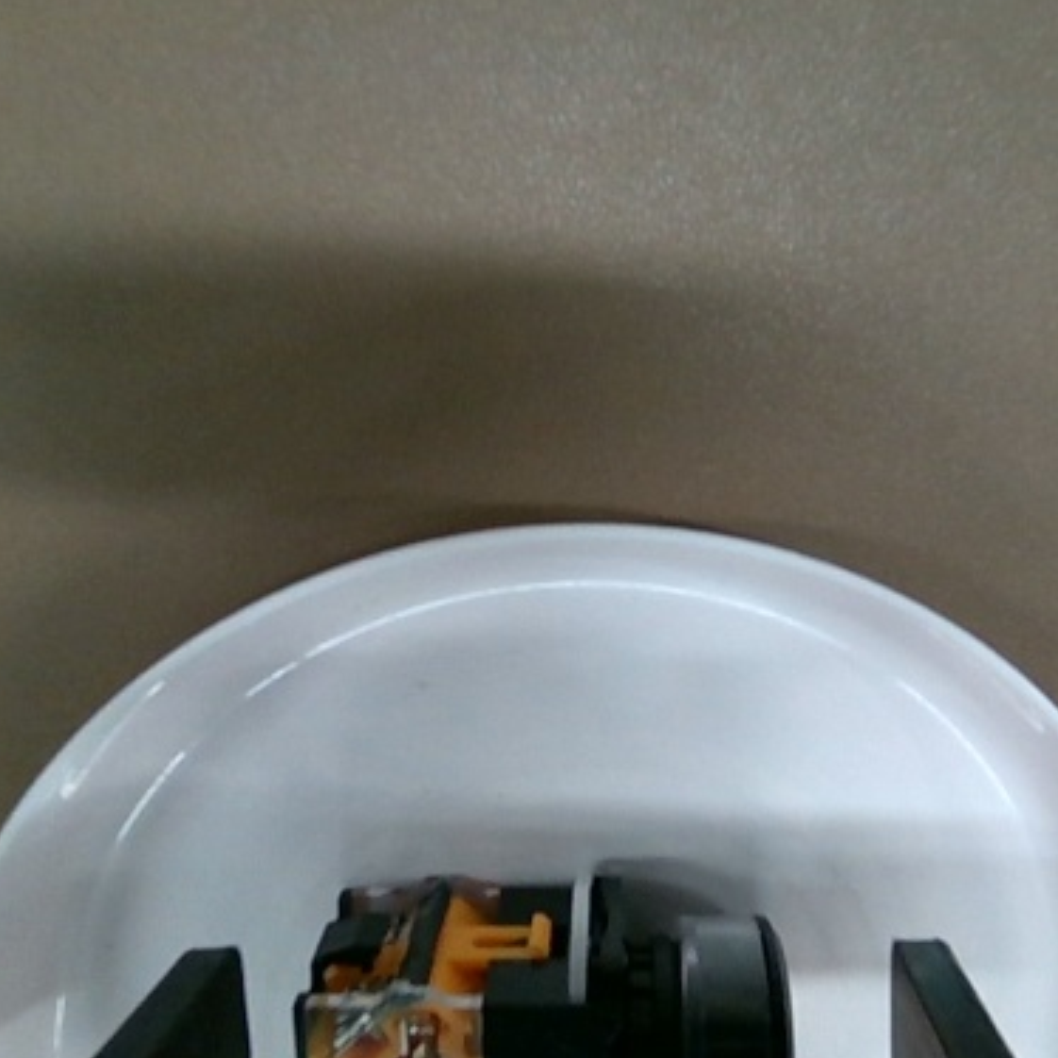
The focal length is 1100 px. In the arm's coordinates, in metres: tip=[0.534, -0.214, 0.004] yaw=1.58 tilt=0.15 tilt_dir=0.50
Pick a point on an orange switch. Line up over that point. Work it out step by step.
Orange switch: at (550, 1042)
Where the gripper would land: (567, 963)
Gap right in the picture ≈ -0.003 m
Gap up in the picture ≈ 0.001 m
Picture right, in the arm's axes = (cos(yaw), sin(yaw)) = (cos(1.58), sin(1.58)) = (-0.009, 1.000)
Picture up, in the arm's axes = (-sin(yaw), cos(yaw)) = (-1.000, -0.009)
Move = gap right × picture right + gap up × picture up = -0.003 × (-0.009, 1.000) + 0.001 × (-1.000, -0.009) = (-0.001, -0.003) m
Goal = tip + move = (0.534, -0.214) + (-0.001, -0.003) = (0.533, -0.217) m
Length of the move = √((-0.001)² + (-0.003)²) = 0.003 m
Lined up already (within 0.02 m)? 0.003 < 0.02, so yes
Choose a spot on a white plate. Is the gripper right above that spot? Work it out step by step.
White plate: at (578, 674)
Where the gripper would land: (567, 963)
Gap right in the picture ≈ 0.002 m
Gap up in the picture ≈ 0.044 m
Picture right, in the arm's axes = (cos(yaw), sin(yaw)) = (cos(1.58), sin(1.58)) = (-0.009, 1.000)
Picture up, in the arm's axes = (-sin(yaw), cos(yaw)) = (-1.000, -0.009)
Move = gap right × picture right + gap up × picture up = 0.002 × (-0.009, 1.000) + 0.044 × (-1.000, -0.009) = (-0.044, 0.002) m
Goal = tip + move = (0.534, -0.214) + (-0.044, 0.002) = (0.490, -0.212) m
Length of the move = √((-0.044)² + 0.002²) = 0.044 m
Lined up (within 0.02 m)? 0.044 ≥ 0.02, so no
